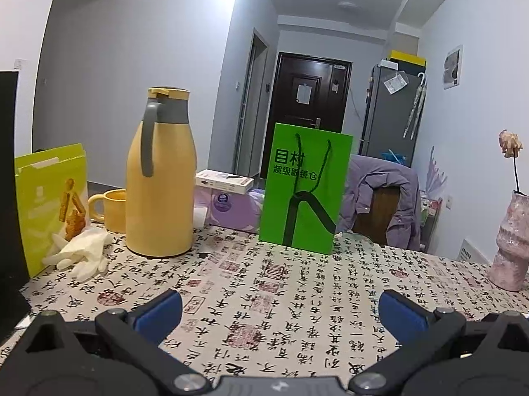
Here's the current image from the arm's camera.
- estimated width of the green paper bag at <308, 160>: 18 cm
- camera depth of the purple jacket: 136 cm
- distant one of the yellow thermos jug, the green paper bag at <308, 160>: the green paper bag
